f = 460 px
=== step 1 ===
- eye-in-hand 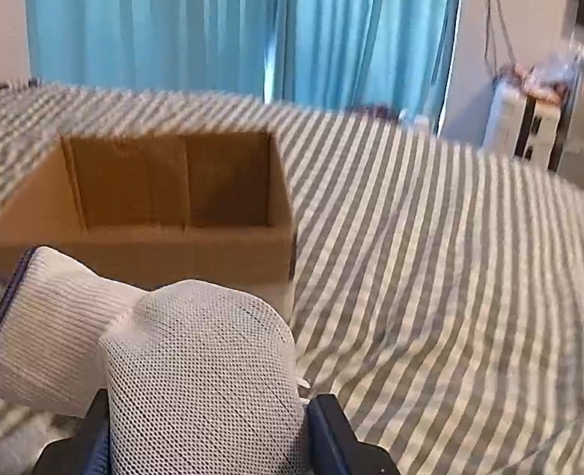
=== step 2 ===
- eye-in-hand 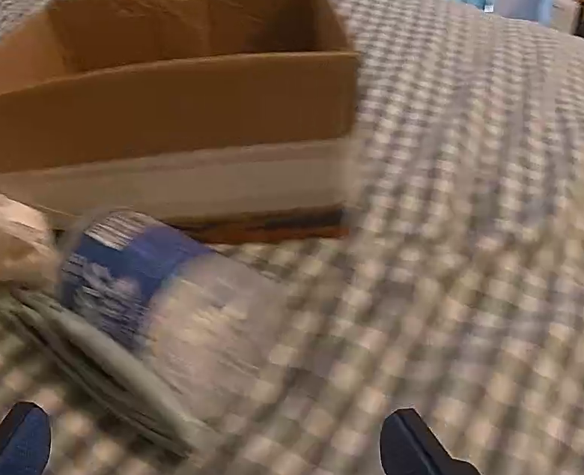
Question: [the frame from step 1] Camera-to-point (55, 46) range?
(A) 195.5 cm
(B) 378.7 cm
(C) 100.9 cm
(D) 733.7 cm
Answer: C

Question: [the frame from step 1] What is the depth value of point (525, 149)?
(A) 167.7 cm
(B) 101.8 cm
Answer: A

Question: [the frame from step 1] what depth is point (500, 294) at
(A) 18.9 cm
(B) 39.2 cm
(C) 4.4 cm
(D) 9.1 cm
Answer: B

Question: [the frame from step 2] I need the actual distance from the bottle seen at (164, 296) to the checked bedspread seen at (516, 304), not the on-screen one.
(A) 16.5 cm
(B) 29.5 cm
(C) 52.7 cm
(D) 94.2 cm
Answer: A

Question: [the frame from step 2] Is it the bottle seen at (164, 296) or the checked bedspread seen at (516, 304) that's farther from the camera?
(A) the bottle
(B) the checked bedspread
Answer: B

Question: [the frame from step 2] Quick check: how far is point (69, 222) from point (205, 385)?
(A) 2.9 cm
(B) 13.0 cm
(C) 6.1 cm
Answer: B

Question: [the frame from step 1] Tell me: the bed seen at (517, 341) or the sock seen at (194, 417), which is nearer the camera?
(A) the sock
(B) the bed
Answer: A

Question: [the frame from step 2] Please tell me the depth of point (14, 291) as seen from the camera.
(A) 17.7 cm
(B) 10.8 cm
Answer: A

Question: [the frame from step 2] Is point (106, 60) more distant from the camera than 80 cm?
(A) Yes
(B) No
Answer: B

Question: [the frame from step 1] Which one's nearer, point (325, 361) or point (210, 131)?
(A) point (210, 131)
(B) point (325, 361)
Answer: B

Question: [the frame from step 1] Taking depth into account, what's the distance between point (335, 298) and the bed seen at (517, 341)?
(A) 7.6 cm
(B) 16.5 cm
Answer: B

